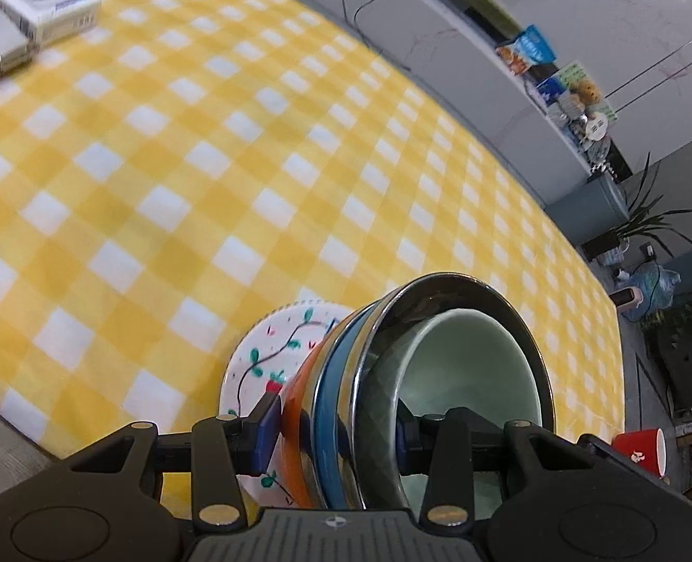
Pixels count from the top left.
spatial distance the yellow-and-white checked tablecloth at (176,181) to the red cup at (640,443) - 66.0 centimetres
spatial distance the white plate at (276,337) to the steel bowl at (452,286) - 11.3 centimetres
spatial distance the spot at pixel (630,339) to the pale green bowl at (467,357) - 248.0 centimetres
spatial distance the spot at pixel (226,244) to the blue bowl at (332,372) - 15.6 centimetres
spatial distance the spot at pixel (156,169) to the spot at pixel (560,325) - 51.4 centimetres
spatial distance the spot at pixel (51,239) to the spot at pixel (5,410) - 10.2 centimetres
